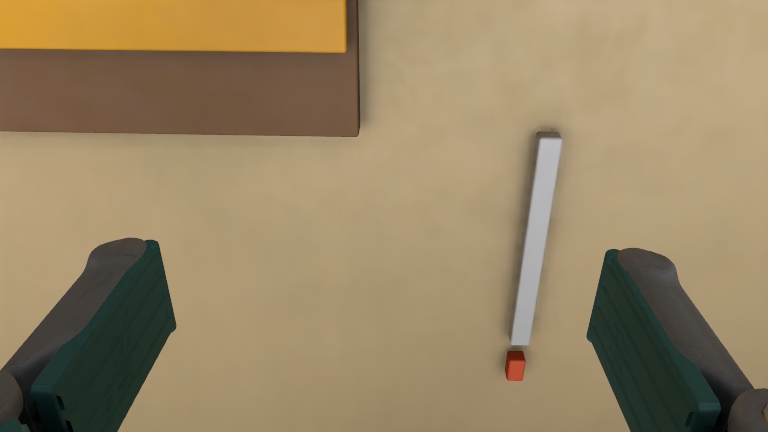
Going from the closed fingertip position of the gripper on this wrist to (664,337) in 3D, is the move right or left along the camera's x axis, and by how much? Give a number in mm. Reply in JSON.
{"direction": "right", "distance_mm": 50}

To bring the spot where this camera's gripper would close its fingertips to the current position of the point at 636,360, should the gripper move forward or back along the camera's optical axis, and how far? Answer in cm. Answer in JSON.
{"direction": "back", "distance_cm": 2.5}

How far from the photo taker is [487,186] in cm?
40.2

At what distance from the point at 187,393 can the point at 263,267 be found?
0.153m

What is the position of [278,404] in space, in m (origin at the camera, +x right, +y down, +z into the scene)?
(-0.091, 0.162, 0.511)

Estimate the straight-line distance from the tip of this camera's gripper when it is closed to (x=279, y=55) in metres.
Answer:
0.243

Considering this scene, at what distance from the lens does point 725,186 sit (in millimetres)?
397

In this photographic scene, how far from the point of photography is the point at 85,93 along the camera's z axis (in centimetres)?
36.0

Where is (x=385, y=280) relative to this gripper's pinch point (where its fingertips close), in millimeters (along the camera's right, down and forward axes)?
(2, 32, 308)

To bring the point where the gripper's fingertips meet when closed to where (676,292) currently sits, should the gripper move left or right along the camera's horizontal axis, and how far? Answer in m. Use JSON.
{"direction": "right", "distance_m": 0.057}

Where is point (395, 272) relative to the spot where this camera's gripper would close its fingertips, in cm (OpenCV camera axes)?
(0.9, 2.6, 30.4)

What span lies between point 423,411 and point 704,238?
0.261 m

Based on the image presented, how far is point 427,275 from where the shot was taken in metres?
0.440

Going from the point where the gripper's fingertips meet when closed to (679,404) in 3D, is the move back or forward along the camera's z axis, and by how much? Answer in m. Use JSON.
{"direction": "back", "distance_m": 0.041}

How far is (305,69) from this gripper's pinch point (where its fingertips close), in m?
0.240

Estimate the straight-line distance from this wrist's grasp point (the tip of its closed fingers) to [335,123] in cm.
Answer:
24.2

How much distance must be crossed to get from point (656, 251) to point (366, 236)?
0.678ft

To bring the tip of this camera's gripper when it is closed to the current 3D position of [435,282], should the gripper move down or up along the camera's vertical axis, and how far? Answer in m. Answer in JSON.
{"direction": "down", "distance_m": 0.033}

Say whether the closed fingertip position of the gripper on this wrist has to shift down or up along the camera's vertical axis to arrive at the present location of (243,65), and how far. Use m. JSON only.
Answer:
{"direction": "up", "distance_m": 0.104}

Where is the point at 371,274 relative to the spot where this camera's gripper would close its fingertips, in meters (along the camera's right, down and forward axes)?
(-0.008, 0.027, 0.305)
